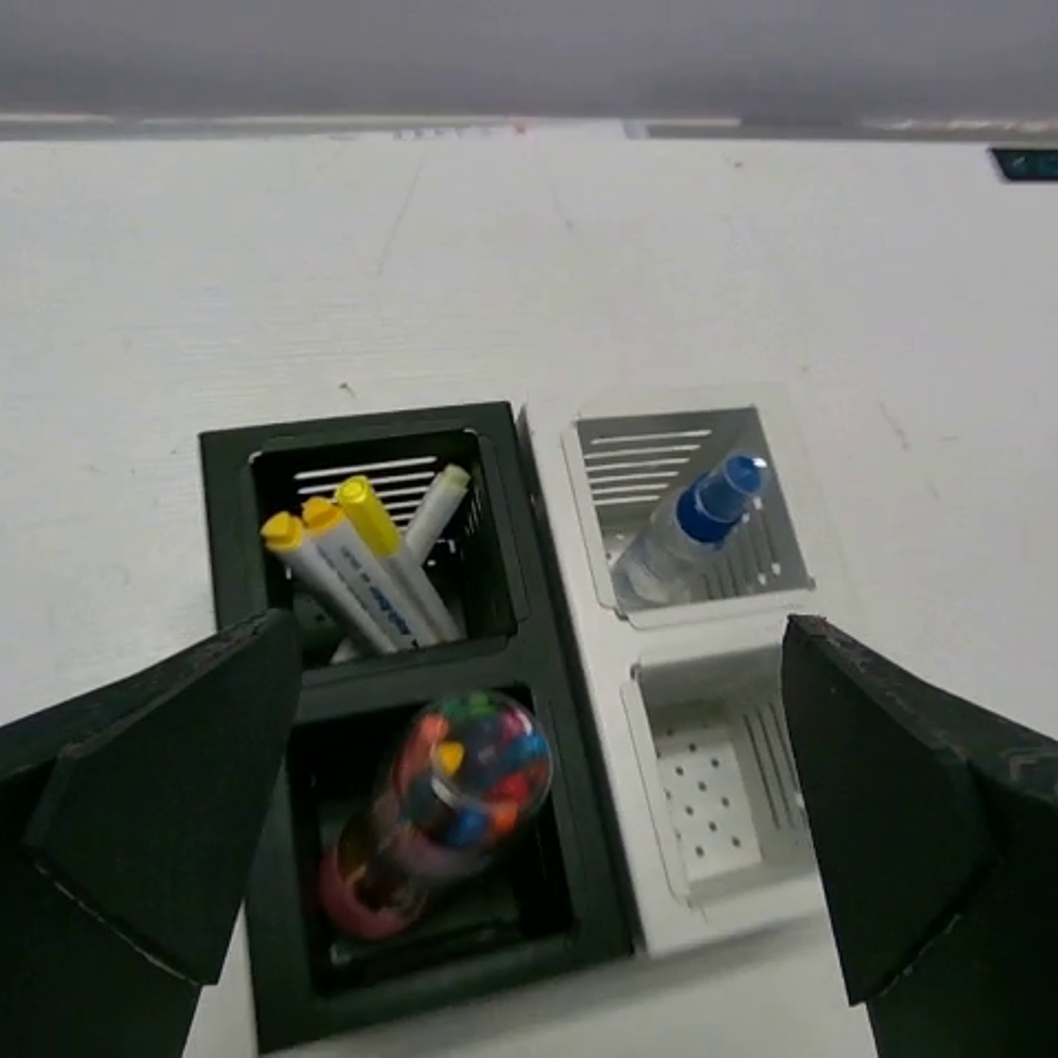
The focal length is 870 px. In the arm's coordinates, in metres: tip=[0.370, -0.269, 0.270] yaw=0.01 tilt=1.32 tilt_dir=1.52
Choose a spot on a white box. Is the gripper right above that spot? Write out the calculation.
White box: at (702, 624)
Going straight down, the gripper lands at: (460, 749)
Error right in the image ≈ 0.081 m
Error up in the image ≈ 0.049 m
Image right, in the arm's axes = (cos(yaw), sin(yaw)) = (cos(0.01), sin(0.01)) = (1.000, 0.010)
Image up, in the arm's axes = (-sin(yaw), cos(yaw)) = (-0.010, 1.000)
Move = error right × image right + error up × image up = 0.081 × (1.000, 0.010) + 0.049 × (-0.010, 1.000) = (0.081, 0.050) m
New position = tip + move = (0.370, -0.269) + (0.081, 0.050) = (0.451, -0.219) m
Length of the move = √(0.081² + 0.050²) = 0.095 m
Lined up (within 0.02 m)? 0.095 ≥ 0.02, so no
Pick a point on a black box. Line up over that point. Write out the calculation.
Black box: at (364, 428)
Going straight down, the gripper lands at: (460, 749)
Error right in the image ≈ -0.038 m
Error up in the image ≈ 0.110 m
Image right, in the arm's axes = (cos(yaw), sin(yaw)) = (cos(0.01), sin(0.01)) = (1.000, 0.010)
Image up, in the arm's axes = (-sin(yaw), cos(yaw)) = (-0.010, 1.000)
Move = error right × image right + error up × image up = -0.038 × (1.000, 0.010) + 0.110 × (-0.010, 1.000) = (-0.039, 0.110) m
New position = tip + move = (0.370, -0.269) + (-0.039, 0.110) = (0.331, -0.159) m
Length of the move = √((-0.039)² + 0.110²) = 0.117 m
Lined up already (within 0.02 m)? 0.117 ≥ 0.02, so no
